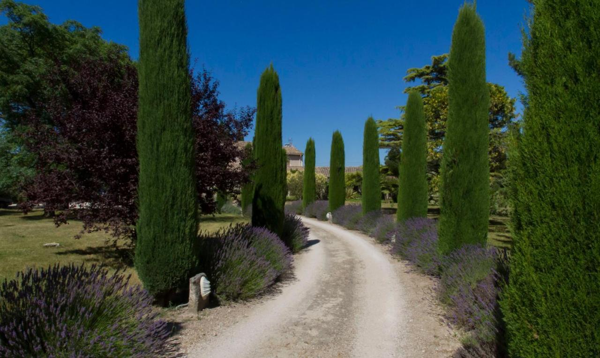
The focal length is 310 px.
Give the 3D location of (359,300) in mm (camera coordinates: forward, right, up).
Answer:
(5426, 1047, -2147)

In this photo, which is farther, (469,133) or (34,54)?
(34,54)

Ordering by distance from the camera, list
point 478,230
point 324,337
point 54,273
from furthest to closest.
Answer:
point 478,230 > point 324,337 > point 54,273

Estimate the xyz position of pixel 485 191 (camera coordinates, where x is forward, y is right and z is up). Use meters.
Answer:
(6.58, 3.97, -0.27)

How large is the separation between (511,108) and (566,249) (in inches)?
691

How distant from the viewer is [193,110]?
741 centimetres

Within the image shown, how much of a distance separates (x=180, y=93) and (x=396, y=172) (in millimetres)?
19595

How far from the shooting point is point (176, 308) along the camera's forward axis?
4.80m

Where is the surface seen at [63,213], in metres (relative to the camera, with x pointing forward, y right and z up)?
(6.64, -5.10, -0.74)

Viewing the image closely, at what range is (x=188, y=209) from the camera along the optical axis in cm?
484

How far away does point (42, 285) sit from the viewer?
3.48m

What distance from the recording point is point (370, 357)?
350 centimetres

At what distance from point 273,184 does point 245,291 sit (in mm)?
4169

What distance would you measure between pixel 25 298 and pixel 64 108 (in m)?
5.78

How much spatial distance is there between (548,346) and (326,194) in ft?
93.1

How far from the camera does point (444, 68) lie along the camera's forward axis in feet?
71.1

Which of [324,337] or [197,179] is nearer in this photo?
[324,337]

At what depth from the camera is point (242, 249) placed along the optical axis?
231 inches

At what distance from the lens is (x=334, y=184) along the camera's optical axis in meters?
18.3

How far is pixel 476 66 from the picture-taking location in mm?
6859

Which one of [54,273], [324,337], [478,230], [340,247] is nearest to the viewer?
[54,273]

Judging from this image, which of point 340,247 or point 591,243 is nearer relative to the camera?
point 591,243

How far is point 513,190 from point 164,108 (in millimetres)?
4672
